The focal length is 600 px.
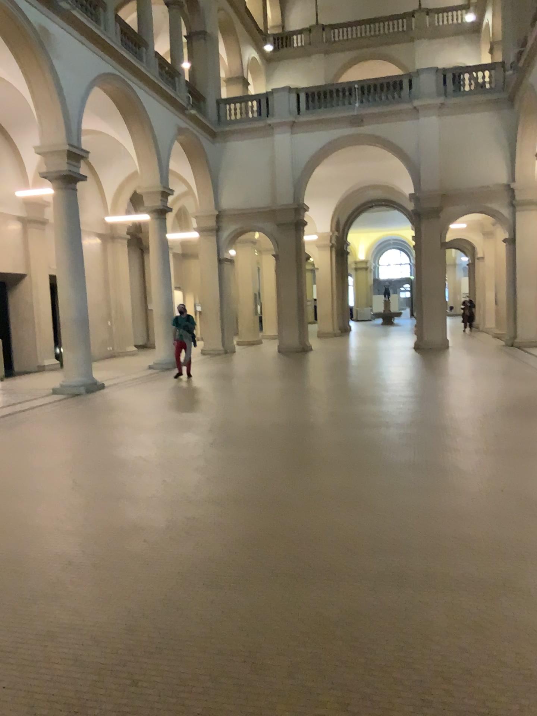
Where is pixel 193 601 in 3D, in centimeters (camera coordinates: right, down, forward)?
(-39, 131, 312)

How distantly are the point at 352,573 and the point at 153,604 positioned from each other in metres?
1.10

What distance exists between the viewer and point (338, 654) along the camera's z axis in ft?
8.54

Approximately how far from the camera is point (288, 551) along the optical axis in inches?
146

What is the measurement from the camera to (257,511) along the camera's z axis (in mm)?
4414

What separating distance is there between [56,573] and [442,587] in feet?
7.25

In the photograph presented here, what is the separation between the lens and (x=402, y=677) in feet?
8.00

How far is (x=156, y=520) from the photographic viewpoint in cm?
434

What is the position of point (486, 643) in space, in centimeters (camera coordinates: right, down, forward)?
(97, 130, 264)

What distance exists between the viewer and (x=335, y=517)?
4238mm

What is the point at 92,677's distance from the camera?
2529 millimetres

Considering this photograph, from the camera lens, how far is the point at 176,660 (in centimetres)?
262

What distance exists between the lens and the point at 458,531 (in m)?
3.89

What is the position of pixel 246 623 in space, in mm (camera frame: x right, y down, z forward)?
(-102, 1321, 2879)
